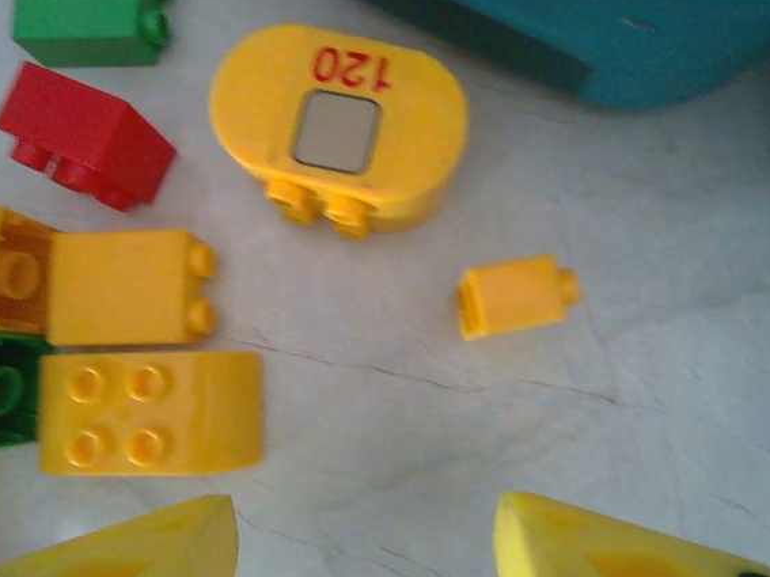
- From the hand camera, give the green brick at pixel (64, 27)'s vertical offset from the gripper centerline. Use cm. Tell me briefly.
- I'd say 8.1 cm up.
- Side of the green brick at pixel (64, 27) with respect to the end effector: left or right? Tell me briefly.
- That's left.
- Could you work out how far sideways the hand needs to shift to line up with the yellow brick at pixel (118, 413) in cm? Tell me briefly.
- It's 6.2 cm to the left.
- Along the tool's pointing axis, how far past the tip is the green brick at pixel (64, 27) in cm? Tell me briefly.
- 10.7 cm or so.
